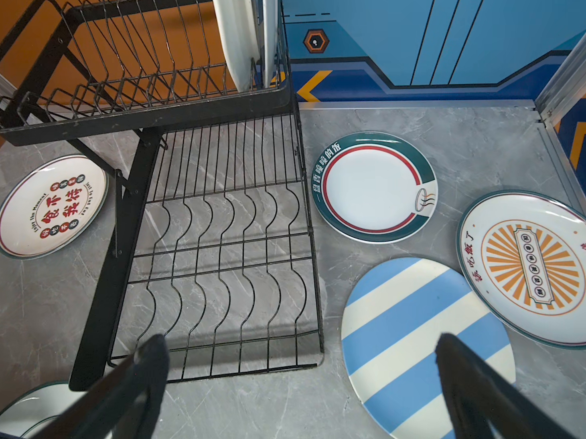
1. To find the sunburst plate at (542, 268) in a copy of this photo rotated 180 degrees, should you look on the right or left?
Left
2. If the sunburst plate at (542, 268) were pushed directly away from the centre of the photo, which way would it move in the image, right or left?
Right
